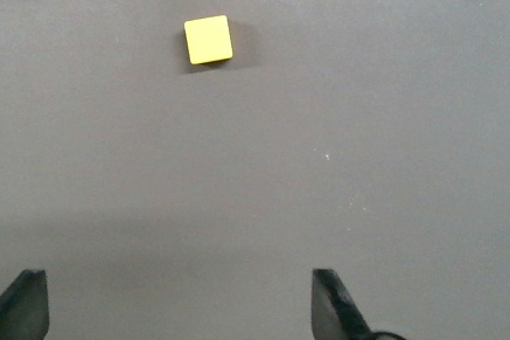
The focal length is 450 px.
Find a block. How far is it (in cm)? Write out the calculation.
Position in the image: (209, 35)
Opposite edges: (188, 43), (231, 36)
Size in the image = √((231 - 188)² + (43 - 36)²) = 44 px
True size ≈ 5.0 cm
Depth = focal length · true size / size in the image = 450 · 5.0 / 44 = 51.1 cm
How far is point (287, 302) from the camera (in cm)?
60.8
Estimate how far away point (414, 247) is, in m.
0.585
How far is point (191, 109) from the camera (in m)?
0.584
